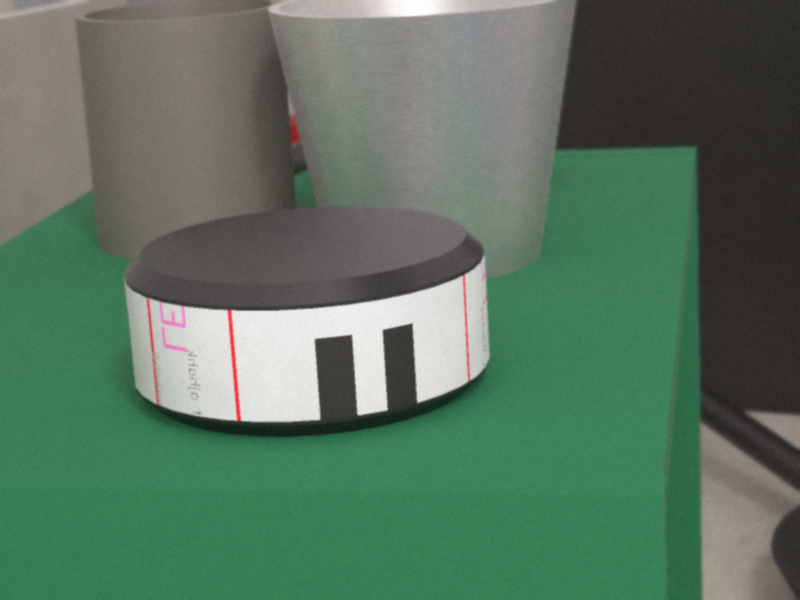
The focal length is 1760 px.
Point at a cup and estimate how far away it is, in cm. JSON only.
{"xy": [432, 109], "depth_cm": 48.6}
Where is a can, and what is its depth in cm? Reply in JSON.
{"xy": [308, 320], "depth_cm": 37.6}
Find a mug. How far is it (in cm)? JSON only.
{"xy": [183, 117], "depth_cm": 54.3}
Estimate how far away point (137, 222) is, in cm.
55.6
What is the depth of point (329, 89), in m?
0.494
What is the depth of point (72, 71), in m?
1.390
